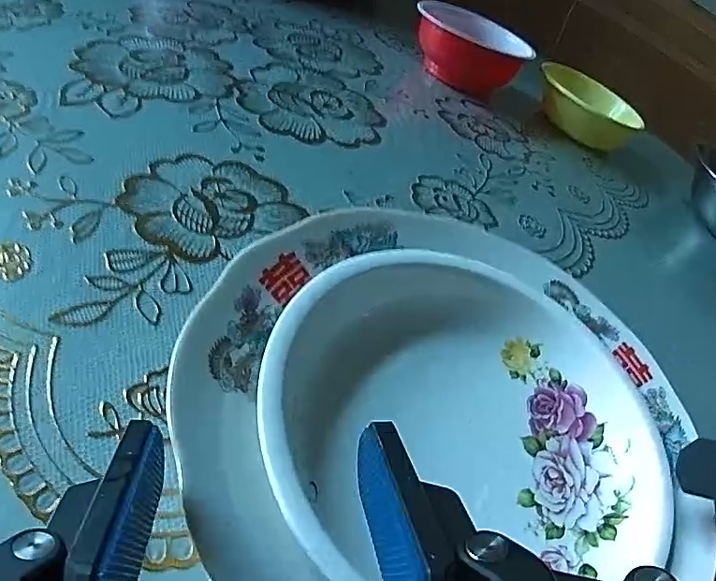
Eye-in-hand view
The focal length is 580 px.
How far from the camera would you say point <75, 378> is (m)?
Around 0.183 metres.

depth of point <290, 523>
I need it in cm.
13.1 centimetres, roughly.

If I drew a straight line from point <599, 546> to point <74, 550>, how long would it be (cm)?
The distance is about 17.2 centimetres.

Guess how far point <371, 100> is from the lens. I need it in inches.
That's 16.6 inches.

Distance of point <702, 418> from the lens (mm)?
Around 288 millimetres.

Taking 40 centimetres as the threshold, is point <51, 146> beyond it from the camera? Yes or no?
No.

